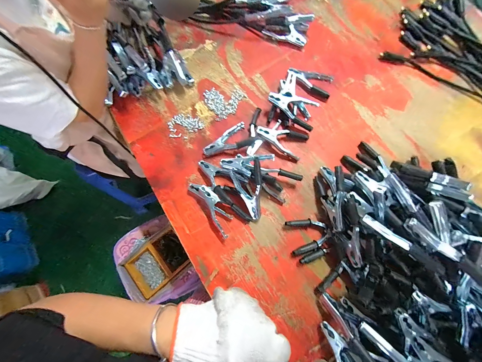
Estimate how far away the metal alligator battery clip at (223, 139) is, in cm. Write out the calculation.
Edge pixels: (203, 152), (245, 127)
Actual span ≈ 13.3 cm
Span in the image = √((245 − 203)² + (152 − 127)²) = 49 px
Focal length ≈ 210 px
Depth = focal length × actual span / span in the image = 210 × 13.3 / 49 = 57.0 cm
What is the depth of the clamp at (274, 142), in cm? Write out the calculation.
Edge pixels: (255, 130), (308, 137)
Actual span ≈ 14.6 cm
Span in the image = √((308 − 255)² + (137 − 130)²) = 53 px
Depth = focal length × actual span / span in the image = 210 × 14.6 / 53 = 57.8 cm
